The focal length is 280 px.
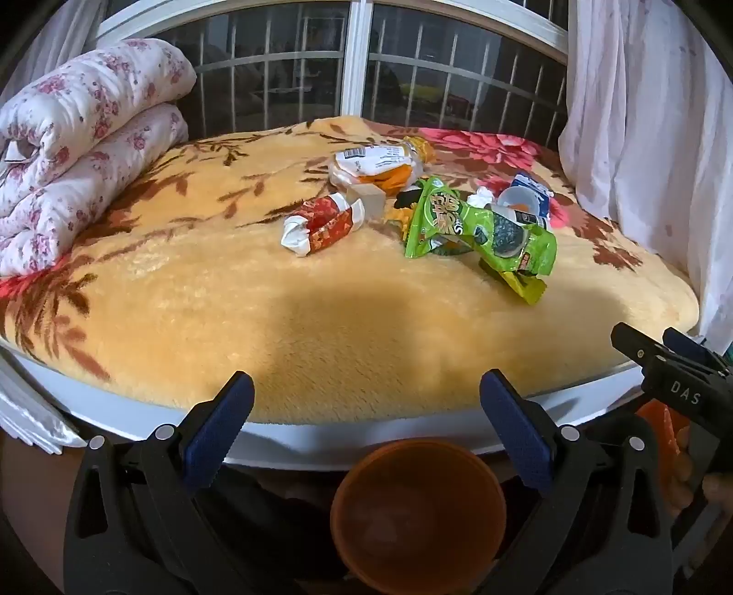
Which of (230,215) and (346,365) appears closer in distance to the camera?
(346,365)

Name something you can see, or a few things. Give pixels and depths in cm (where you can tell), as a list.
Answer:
- orange bin (417, 513): 42.8 cm
- rolled floral quilt (78, 151)
- green snack bag (477, 229): 19.2 cm
- blue milk carton (527, 197): 33.3 cm
- barred window (358, 60)
- yellow floral blanket (229, 298): 18.4 cm

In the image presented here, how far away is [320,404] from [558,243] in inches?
14.86

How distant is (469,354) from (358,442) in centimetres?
25.6

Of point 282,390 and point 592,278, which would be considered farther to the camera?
point 592,278

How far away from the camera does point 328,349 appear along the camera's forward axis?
169 millimetres

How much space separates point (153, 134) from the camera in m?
0.37

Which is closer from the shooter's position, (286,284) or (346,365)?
(346,365)

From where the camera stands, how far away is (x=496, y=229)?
18.9cm

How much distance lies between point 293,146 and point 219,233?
13.64 inches

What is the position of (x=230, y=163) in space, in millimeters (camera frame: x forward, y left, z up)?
(408, 240, 233)

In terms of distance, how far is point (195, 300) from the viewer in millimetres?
177

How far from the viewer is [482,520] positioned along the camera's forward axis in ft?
0.98

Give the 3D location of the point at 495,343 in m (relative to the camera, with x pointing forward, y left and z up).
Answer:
(0.181, -0.088, -0.032)

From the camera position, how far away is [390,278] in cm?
21.5

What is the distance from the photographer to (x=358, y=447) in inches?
14.56

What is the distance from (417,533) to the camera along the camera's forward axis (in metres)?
0.40

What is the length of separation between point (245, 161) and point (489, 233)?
42.9 cm
